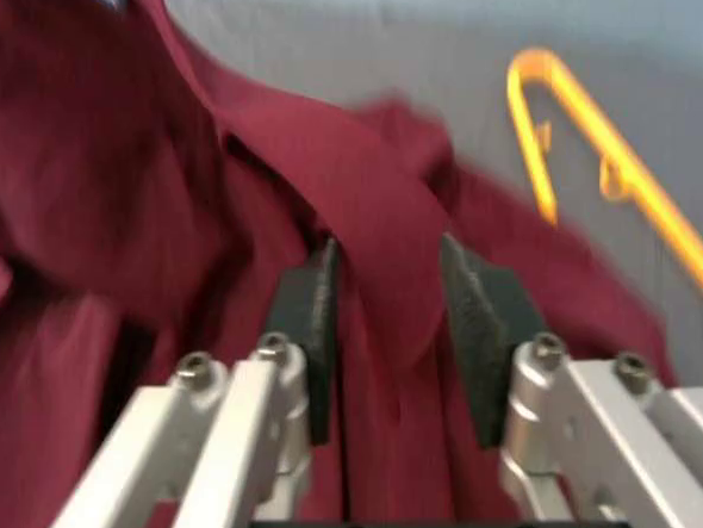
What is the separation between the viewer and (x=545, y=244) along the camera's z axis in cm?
25.3

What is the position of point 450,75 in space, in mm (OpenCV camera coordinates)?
(88, -125, 343)

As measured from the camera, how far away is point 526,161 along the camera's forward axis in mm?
297

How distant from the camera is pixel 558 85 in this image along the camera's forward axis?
1.042 ft

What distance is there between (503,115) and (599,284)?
0.134m

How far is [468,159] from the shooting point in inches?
11.97

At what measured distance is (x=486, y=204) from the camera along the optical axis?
0.270 meters

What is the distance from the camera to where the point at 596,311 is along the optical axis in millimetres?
224

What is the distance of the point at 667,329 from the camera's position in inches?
9.80

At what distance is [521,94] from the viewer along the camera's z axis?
0.320 meters

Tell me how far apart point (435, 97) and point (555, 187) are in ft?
0.371

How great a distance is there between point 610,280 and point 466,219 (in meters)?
0.094

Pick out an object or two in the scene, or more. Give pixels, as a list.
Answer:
- red garment (385, 233)

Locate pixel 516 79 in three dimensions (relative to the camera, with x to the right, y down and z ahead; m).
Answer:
(0.140, -0.117, 0.325)
